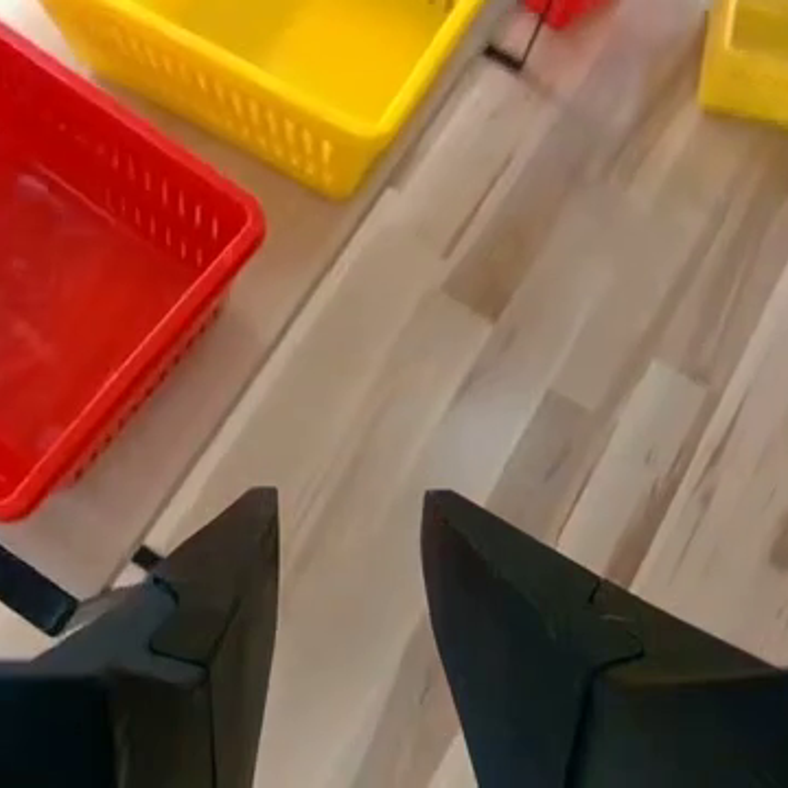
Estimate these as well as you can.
Input: Please report the distance between the fingertips and the yellow basket at (x=213, y=58).
[A] 81 mm
[B] 264 mm
[C] 120 mm
[D] 178 mm
Output: D
